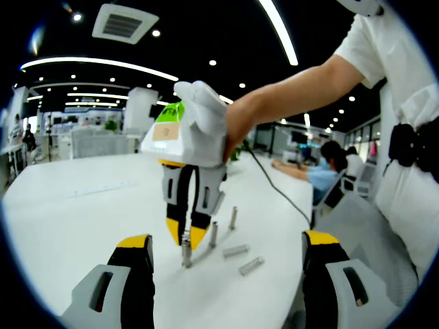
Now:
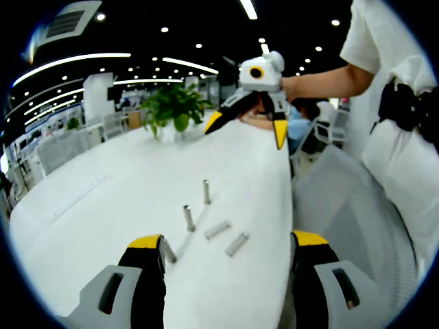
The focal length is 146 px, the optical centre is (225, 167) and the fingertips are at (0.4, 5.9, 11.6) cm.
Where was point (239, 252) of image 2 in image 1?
[252, 273]
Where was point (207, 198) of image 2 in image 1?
[232, 224]
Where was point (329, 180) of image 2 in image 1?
[345, 222]
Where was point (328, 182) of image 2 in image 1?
[343, 224]
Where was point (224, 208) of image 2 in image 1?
[246, 235]
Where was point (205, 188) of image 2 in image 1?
[233, 214]
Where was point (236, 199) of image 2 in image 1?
[258, 231]
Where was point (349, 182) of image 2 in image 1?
[362, 223]
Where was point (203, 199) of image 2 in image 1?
[229, 223]
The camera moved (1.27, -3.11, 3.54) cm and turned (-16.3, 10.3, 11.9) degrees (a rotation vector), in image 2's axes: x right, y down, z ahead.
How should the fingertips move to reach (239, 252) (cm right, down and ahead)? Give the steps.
In image 1: (252, 273)
Lens distortion: too large to triangulate
Depth by eye ≈ 20.8 cm
Right of the camera ≈ 2.3 cm
Down from the camera ≈ 13.9 cm
Offset = (right, down, depth) - fingertips = (2.3, 13.9, 20.8) - (0.4, 5.9, 11.6) = (1.9, 8.0, 9.2) cm
Between the fingers? no
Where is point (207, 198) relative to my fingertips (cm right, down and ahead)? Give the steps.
In image 1: (232, 224)
Lens distortion: too large to triangulate
Depth by eye ≈ 31.0 cm
Right of the camera = (x - centre x) × depth / focal length = (207 - 225) × 31.0 / 146 = -3.8 cm
Down from the camera = (y - centre y) × depth / focal length = (198 - 167) × 31.0 / 146 = 6.6 cm
Offset = (right, down, depth) - fingertips = (-3.8, 6.6, 31.0) - (0.4, 5.9, 11.6) = (-4.2, 0.7, 19.4) cm
Between the fingers? no
